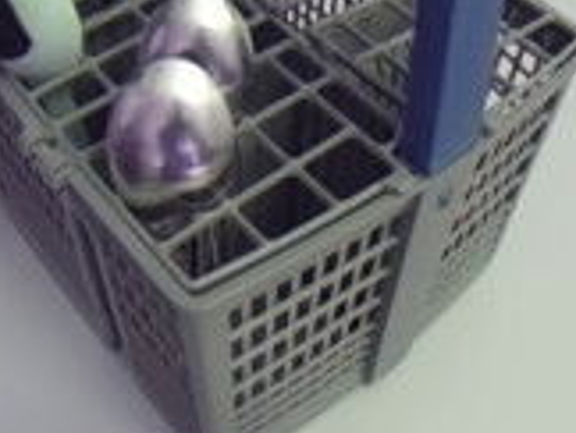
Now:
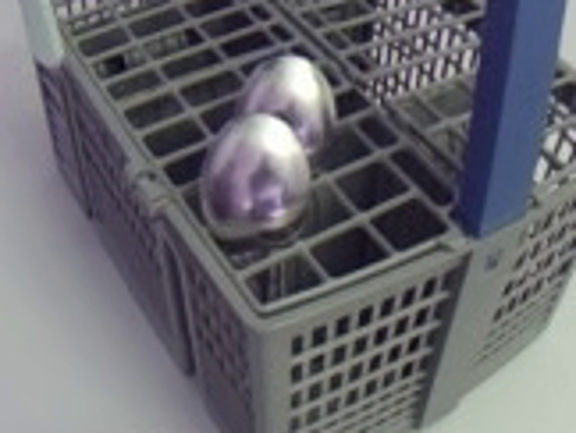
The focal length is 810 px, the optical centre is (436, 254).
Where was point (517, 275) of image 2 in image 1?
[464, 209]
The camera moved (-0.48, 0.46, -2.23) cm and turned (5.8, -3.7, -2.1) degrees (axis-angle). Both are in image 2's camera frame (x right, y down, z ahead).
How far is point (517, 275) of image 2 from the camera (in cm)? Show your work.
Match in image 1: (464, 209)
Lens distortion: small
With the camera's turn undone = (464, 209) rotated by (-5.8, 3.7, 2.1) degrees = (517, 293)
Parallax in y = 293 - 275 = 18 px
Pixels from centre = 293 - 254 = 39 px
Depth = (focal length * move down - pixels from centre * move ahead) / parallax = (810 * 0.46 - 39 * (-2.23)) / 18 = (372.6 - (-86.97)) / 18 = 459.57 / 18 = 25.5 cm
